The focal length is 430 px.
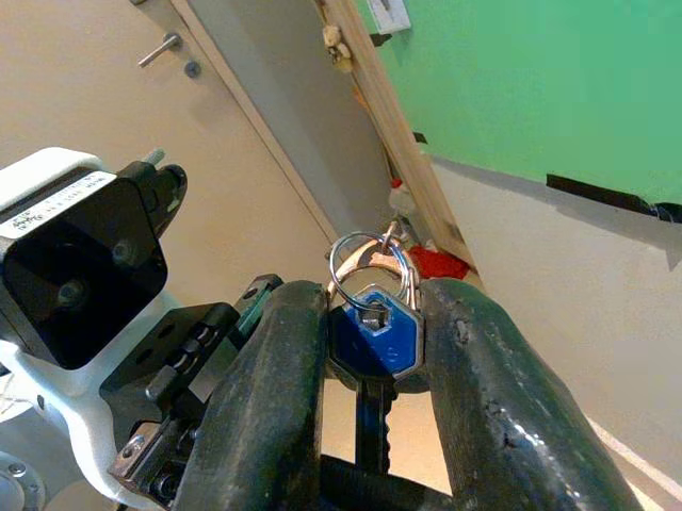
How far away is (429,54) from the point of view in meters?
0.475

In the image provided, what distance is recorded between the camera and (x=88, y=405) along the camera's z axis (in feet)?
0.431

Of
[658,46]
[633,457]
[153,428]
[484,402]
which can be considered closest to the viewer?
[484,402]

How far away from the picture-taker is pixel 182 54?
1.031 metres

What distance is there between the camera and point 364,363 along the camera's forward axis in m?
0.098

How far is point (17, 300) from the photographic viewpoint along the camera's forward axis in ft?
0.335

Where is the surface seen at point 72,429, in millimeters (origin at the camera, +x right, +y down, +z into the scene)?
(-79, 56, 130)

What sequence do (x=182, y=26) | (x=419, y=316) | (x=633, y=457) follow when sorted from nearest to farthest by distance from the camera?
(x=419, y=316), (x=633, y=457), (x=182, y=26)

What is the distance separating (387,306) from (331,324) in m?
0.013

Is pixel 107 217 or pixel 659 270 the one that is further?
pixel 659 270

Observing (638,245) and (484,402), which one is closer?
(484,402)

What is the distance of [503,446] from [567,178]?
41.1cm

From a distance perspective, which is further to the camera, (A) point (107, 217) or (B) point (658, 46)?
(B) point (658, 46)

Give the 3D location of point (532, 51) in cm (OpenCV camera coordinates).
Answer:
(16.3, -16.0, 34.7)

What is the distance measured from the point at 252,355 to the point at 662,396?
2.076 feet

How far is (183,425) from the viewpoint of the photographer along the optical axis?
0.393ft

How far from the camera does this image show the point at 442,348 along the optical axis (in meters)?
0.080

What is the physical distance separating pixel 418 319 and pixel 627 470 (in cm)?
86.7

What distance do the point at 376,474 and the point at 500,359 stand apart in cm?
5.3

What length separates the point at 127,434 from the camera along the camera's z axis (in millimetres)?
131

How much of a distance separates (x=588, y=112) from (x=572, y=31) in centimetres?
6.5

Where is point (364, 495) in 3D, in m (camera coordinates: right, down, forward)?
(0.007, 0.056, 0.096)

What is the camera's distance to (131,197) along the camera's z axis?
0.416ft
